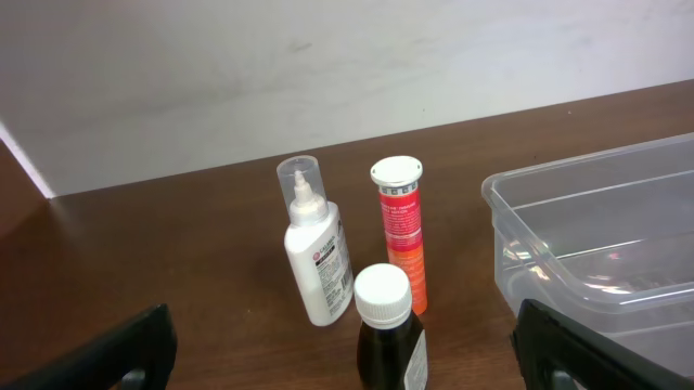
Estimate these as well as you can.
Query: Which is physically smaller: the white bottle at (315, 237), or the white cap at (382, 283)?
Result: white cap
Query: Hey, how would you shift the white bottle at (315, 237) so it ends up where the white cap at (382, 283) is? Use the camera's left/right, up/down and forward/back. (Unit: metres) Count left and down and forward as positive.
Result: [-0.042, 0.015, -0.070]
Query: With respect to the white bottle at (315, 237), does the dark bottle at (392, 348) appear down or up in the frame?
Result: down
